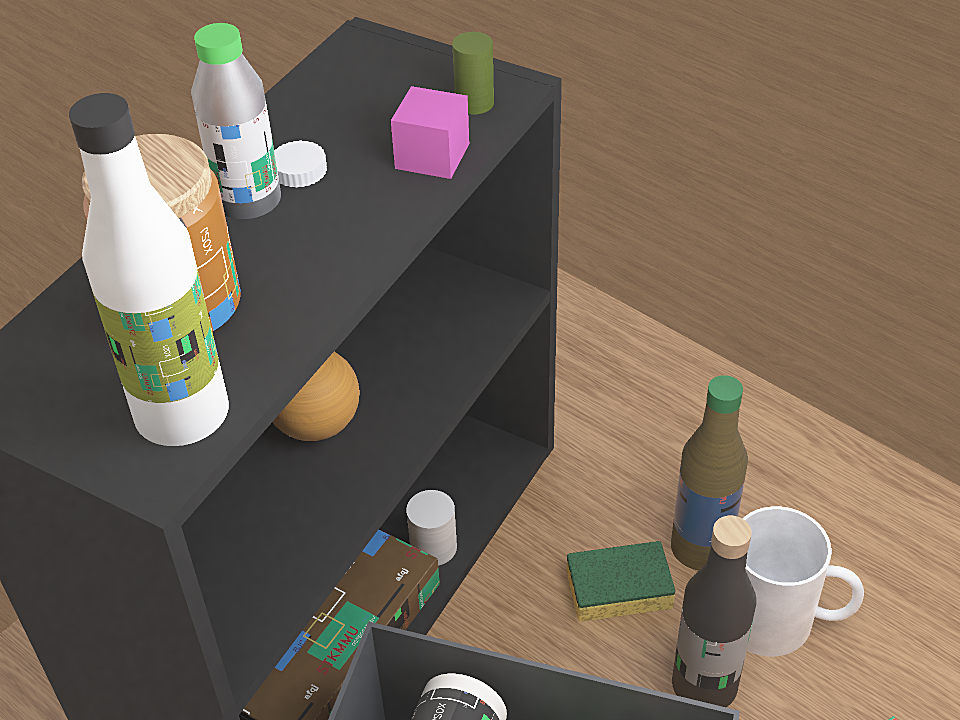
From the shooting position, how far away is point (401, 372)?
119.3cm

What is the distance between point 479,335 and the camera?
4.010 ft

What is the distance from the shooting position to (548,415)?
1385 millimetres

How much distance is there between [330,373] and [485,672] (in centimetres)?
27.1

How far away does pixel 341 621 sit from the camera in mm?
1231

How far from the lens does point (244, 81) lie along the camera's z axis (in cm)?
92.2

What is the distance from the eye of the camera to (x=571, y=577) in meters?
1.299

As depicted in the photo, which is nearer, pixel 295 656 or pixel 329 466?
pixel 329 466

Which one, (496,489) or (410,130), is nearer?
(410,130)

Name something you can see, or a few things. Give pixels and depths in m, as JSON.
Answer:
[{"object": "cube", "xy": [430, 132], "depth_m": 0.993}]

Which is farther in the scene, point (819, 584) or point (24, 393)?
point (819, 584)

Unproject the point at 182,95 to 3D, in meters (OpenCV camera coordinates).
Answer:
(-0.699, -0.621, 3.198)

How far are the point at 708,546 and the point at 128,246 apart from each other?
736 millimetres

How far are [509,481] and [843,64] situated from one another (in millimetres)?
2166

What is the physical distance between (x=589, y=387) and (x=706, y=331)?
3.818 feet

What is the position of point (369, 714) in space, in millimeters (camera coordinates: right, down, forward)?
(-93, 298, 1143)

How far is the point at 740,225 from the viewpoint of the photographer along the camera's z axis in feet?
9.277

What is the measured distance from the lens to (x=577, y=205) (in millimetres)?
2885
